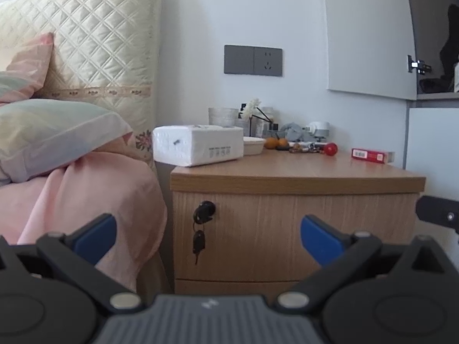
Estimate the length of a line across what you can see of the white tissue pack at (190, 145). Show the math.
True size ≈ 15.3 cm
Opposite edges: (153, 146), (243, 144)
Apparent size = √((243 - 153)² + (146 - 144)²) = 90 px
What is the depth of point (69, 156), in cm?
40.1
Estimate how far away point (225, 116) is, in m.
0.705
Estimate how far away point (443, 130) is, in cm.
61.5
